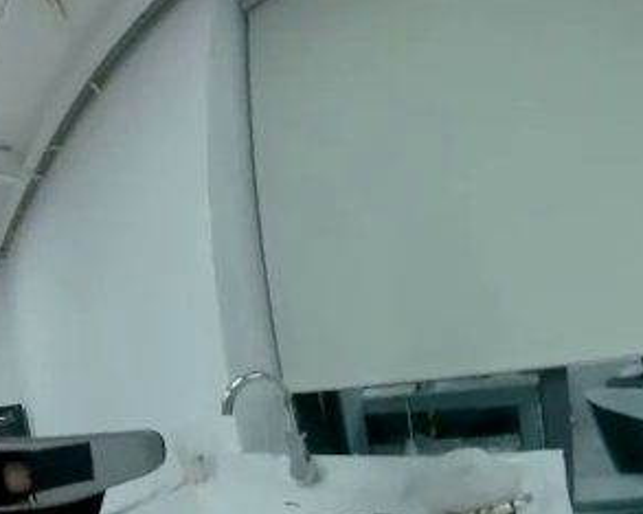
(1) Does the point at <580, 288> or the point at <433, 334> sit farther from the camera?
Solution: point at <433, 334>
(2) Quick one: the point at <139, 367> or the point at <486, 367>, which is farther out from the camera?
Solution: point at <139, 367>
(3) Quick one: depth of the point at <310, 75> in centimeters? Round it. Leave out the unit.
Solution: 109
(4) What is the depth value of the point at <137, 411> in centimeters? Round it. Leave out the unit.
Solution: 107
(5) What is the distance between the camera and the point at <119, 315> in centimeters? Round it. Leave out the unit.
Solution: 117
